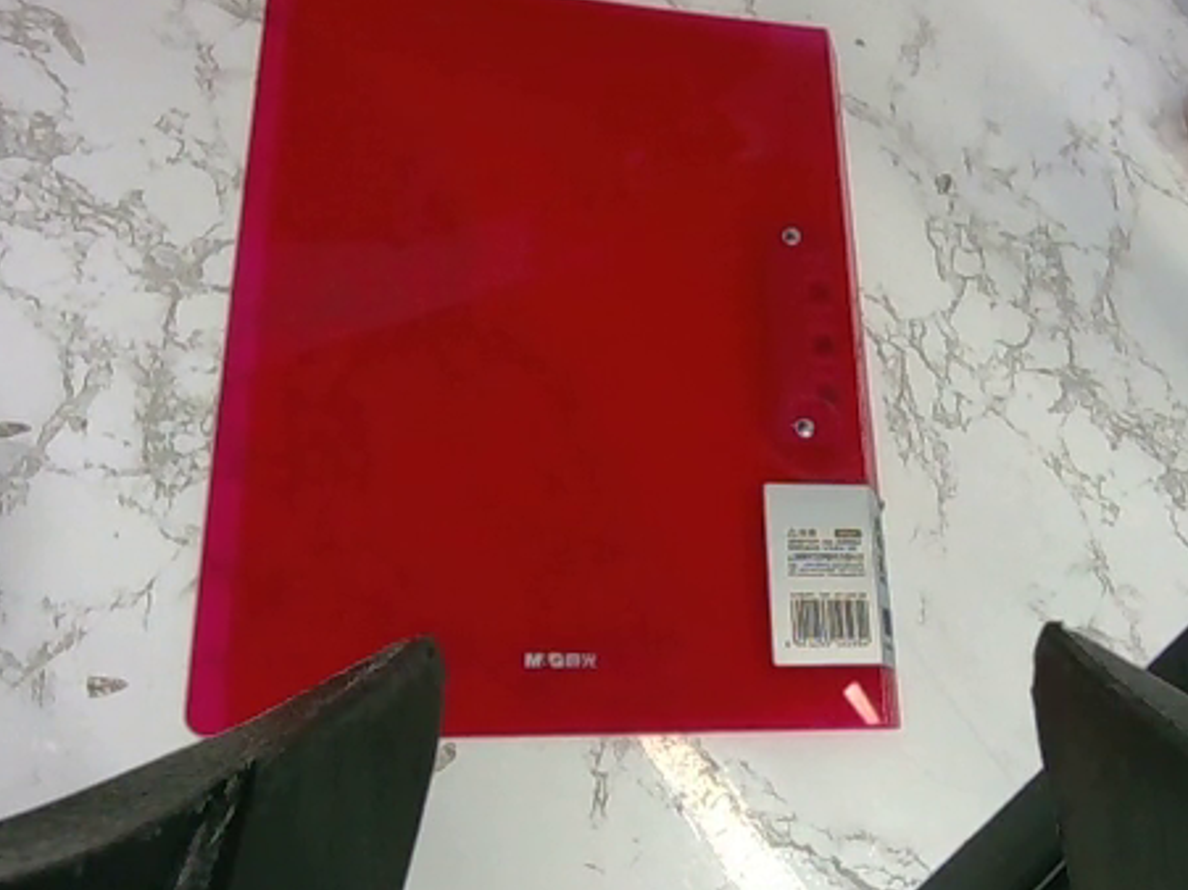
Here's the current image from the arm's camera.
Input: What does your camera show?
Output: A red folder with a white barcode label lies on a white marbled surface, with dark gripper fingers at the bottom of the view.
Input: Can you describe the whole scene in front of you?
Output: A glossy red folder lies closed on a white surface with grey-brown marble veining. It has two metal rivets near its right edge, a white barcode label below them and a small printed logo near the bottom. My dark gripper fingers reach in from the lower left and lower right, and a bright streak of light falls on the surface between them.
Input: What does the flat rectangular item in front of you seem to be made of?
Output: Shiny, translucent plastic
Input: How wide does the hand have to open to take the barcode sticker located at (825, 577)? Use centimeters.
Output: about 4.5 centimetres
